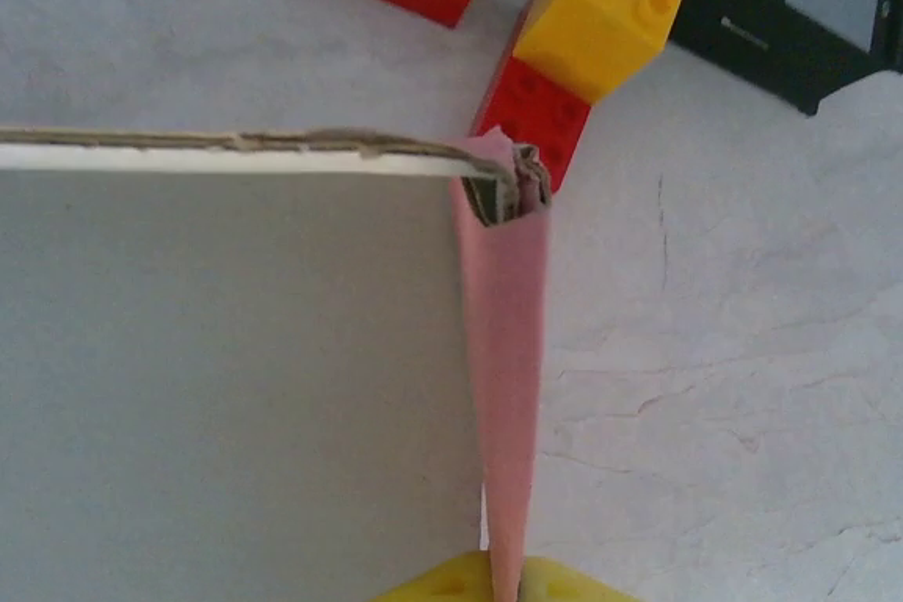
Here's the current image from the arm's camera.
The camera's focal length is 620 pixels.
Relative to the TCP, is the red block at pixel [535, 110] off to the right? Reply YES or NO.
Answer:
YES
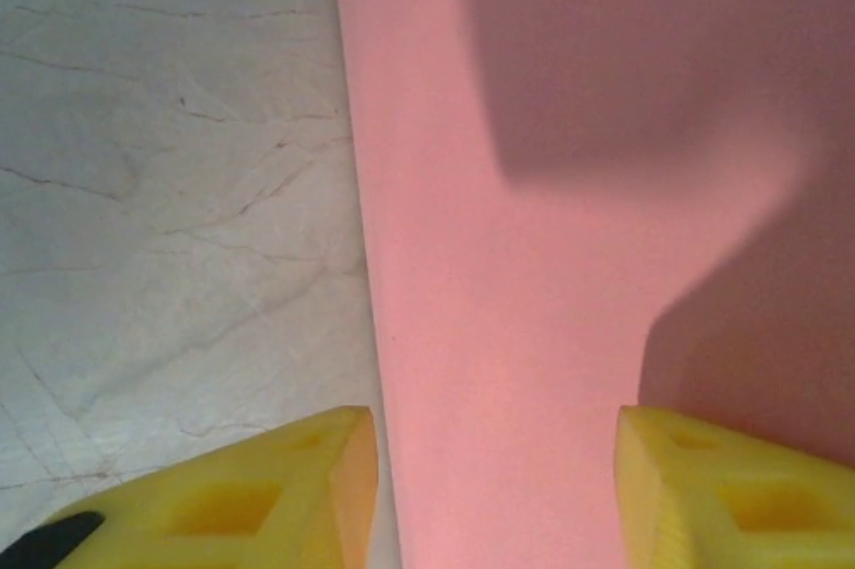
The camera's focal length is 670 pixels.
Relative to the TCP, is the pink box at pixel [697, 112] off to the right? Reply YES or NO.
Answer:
YES
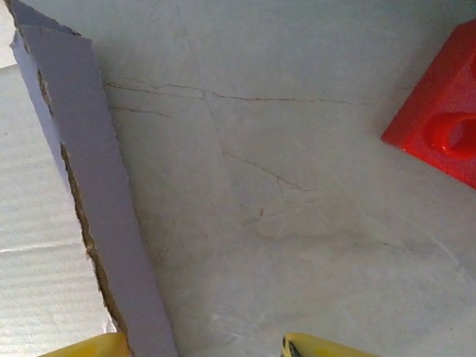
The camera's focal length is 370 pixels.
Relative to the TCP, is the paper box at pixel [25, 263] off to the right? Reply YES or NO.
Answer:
NO
